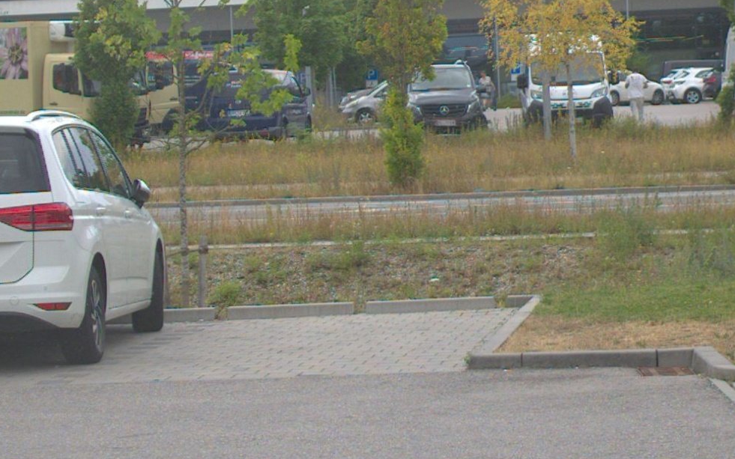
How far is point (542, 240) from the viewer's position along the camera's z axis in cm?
2814

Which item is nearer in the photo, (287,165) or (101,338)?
(101,338)

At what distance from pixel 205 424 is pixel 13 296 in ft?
11.6

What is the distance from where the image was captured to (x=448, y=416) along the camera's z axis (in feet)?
41.9

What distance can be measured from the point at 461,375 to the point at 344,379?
0.68 metres

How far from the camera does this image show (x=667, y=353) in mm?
14937

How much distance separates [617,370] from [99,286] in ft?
11.5

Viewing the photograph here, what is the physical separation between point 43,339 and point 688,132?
43293 mm

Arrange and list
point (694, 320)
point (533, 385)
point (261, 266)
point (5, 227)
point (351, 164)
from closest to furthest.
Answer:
point (533, 385) → point (5, 227) → point (694, 320) → point (261, 266) → point (351, 164)

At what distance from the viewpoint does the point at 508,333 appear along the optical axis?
1767 cm

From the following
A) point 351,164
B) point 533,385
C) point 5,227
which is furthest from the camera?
point 351,164

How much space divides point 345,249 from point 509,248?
1.85 meters

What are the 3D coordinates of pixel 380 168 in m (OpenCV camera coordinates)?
(0.25, -1.23, 52.10)

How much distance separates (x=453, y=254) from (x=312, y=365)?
39.8 ft

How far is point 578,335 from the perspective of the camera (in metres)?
16.6

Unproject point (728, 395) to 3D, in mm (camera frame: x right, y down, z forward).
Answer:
(1859, 851, 13227)

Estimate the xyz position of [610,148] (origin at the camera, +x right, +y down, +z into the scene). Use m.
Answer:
(5.05, -1.67, 53.25)

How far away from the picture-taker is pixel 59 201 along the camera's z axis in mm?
16054

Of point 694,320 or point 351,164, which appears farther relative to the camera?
point 351,164

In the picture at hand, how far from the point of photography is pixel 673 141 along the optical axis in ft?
185

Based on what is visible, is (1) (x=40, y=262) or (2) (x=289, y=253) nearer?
(1) (x=40, y=262)

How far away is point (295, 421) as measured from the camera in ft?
41.9

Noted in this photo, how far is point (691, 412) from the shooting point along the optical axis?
12.6m
